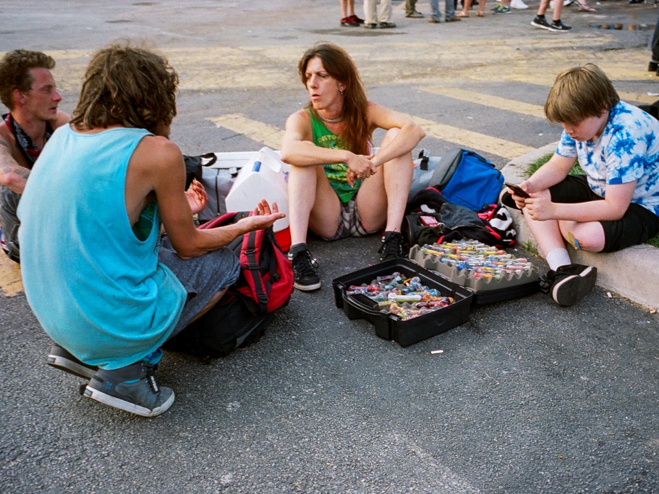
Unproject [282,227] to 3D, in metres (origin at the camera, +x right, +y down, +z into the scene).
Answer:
(-0.31, -0.13, 4.32)

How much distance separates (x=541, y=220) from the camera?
350 centimetres

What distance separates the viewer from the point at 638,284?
11.7ft

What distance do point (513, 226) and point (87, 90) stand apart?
2.84m

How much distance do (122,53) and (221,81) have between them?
6388mm

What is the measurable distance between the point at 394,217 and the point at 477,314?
0.94m

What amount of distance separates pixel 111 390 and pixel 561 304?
7.68 feet

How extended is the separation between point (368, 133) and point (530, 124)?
2.98m

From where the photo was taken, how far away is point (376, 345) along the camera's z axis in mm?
3293

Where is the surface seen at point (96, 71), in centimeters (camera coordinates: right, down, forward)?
(-93, -70, 260)

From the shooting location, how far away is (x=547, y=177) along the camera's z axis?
3856mm

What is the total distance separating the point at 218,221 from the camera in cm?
350

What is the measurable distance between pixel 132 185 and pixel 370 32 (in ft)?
35.6

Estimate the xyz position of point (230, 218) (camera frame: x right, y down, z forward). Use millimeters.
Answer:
(-535, -157, 3530)

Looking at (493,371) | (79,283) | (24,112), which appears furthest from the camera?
(24,112)

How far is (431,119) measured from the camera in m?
6.94

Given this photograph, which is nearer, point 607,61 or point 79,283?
point 79,283

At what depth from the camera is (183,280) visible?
118 inches

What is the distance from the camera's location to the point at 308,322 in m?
3.53

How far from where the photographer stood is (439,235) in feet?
13.7

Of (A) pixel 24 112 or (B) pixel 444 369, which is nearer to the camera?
(B) pixel 444 369

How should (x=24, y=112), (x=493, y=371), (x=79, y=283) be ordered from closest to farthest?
1. (x=79, y=283)
2. (x=493, y=371)
3. (x=24, y=112)

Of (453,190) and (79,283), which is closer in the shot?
(79,283)
